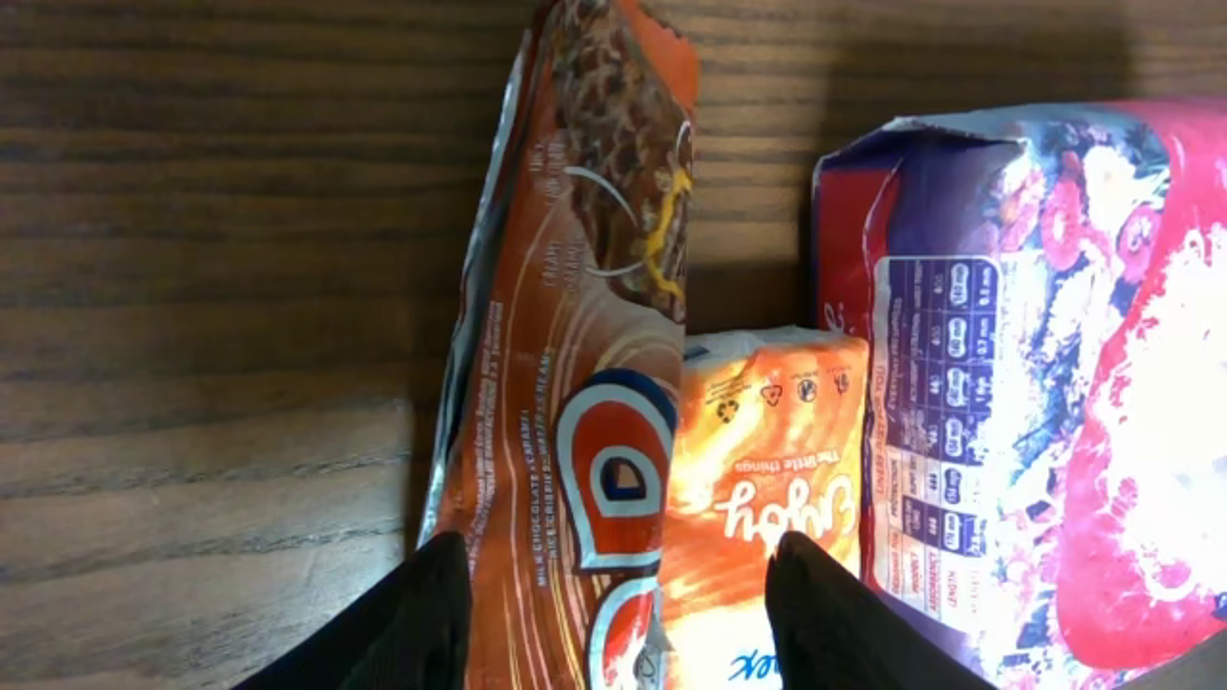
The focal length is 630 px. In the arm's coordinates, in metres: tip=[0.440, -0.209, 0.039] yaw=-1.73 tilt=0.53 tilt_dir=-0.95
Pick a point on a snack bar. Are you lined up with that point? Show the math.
Snack bar: at (578, 386)
Where the gripper would land: (588, 541)
Gap right in the picture ~ -0.002 m
Gap up in the picture ~ 0.026 m
Picture right, in the arm's axes = (cos(yaw), sin(yaw)) = (cos(-1.73), sin(-1.73)) = (-0.159, -0.987)
Picture up, in the arm's axes = (-sin(yaw), cos(yaw)) = (0.987, -0.159)
Move = gap right * picture right + gap up * picture up = -0.002 * (-0.159, -0.987) + 0.026 * (0.987, -0.159) = (0.026, -0.002) m
New position = tip + move = (0.440, -0.209) + (0.026, -0.002) = (0.466, -0.211) m
Length of the move = sqrt(0.026**2 + (-0.002)**2) = 0.026 m
Lined up (within 0.02 m)? 0.026 >= 0.02, so no
